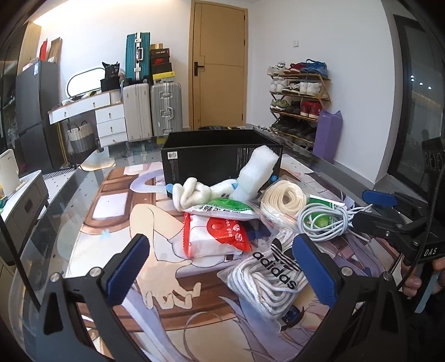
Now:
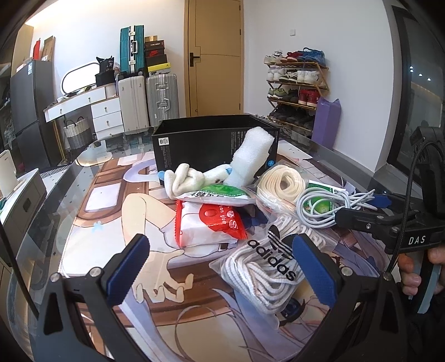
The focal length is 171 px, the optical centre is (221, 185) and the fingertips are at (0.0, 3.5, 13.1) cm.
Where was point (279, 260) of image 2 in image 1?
[281, 270]
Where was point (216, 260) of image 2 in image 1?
[224, 270]
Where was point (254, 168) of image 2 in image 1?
[259, 185]
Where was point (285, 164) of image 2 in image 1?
[287, 179]
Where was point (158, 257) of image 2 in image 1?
[167, 266]
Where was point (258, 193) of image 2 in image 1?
[261, 208]
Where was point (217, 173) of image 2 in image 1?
[223, 188]
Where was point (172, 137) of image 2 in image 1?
[181, 152]
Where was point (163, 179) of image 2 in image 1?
[171, 192]
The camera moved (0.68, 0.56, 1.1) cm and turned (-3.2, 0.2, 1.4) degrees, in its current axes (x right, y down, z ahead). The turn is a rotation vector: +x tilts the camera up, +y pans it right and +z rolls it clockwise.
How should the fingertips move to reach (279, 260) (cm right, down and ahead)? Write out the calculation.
Same point in image 1: (281, 270)
Lens distortion: too large to triangulate
Estimated depth ≈ 11.1 cm
Right of the camera ≈ 4.2 cm
Down from the camera ≈ 5.5 cm
Offset = (right, down, depth) − fingertips = (4.2, 5.5, 11.1) − (0.0, 3.5, 13.1) = (4.2, 2.0, -2.0) cm
If I closed now, would that point be between the fingertips? maybe
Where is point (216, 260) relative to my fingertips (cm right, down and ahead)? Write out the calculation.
Same point in image 1: (224, 270)
Lens distortion: small
Corrected for the turn = (224, 270) rotated by (3.2, -0.2, -1.4) degrees = (225, 258)
Parallax in x = 225 − 216 = 9 px, too small to triangulate
Estimated depth ≈ 14.2 cm
Right of the camera ≈ -0.4 cm
Down from the camera ≈ 6.7 cm
Offset = (right, down, depth) − fingertips = (-0.4, 6.7, 14.2) − (0.0, 3.5, 13.1) = (-0.4, 3.2, 1.1) cm
If I closed now, would that point be between the fingertips? no
